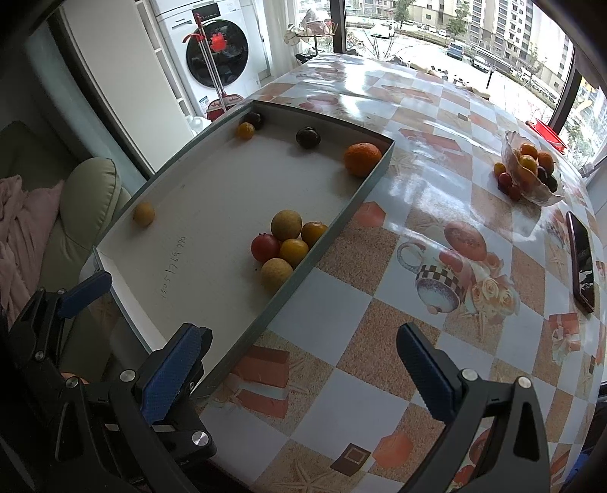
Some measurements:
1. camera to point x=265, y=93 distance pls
351 millimetres
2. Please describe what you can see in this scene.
A table by a bright window is covered with a checked, patterned cloth, and black robot arms reach in from the lower edge. On the table are a shallow tray holding several small round fruits and a larger orange one, a clear bowl with more fruit, and a dark phone-like object. A white front-loading washing machine stands in the background, and buildings and parked cars are visible outside.
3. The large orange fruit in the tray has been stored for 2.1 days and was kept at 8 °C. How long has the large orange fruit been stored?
2.1 days
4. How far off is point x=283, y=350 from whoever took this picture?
165 millimetres
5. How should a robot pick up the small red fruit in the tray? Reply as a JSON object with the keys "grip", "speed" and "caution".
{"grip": "gentle, from both sides", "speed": "slow", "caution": "avoid squashing it or knocking the fruit beside it"}
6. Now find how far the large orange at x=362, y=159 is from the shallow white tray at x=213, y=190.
161 millimetres
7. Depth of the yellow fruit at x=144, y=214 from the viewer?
218 millimetres
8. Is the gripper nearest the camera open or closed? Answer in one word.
Open
